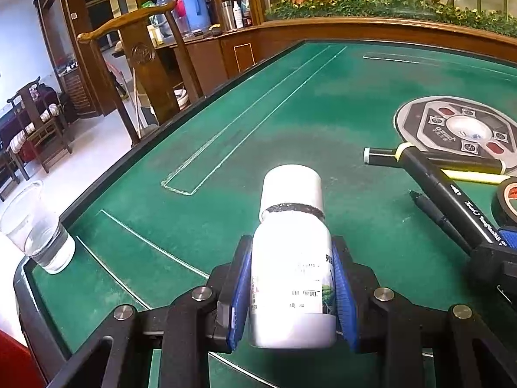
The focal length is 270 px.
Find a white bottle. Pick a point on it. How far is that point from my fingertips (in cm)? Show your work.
Where the fingertips would meet: at (289, 242), depth ≈ 13.1 cm
White bottle: at (292, 281), depth ≈ 8.6 cm
Forward = object depth - fingertip depth = 8.6 - 13.1 = -4.5 cm
Right of the fingertips ≈ 0.1 cm
Down from the fingertips ≈ 0.3 cm
Straight-line distance = √(forward² + right² + down²) = √((-4.5)² + 0.1² + 0.3²) = 4.5 cm
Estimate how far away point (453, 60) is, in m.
0.480
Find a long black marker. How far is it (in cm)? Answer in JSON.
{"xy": [449, 199], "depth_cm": 12.2}
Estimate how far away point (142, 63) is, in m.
0.888
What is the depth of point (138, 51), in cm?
86.3
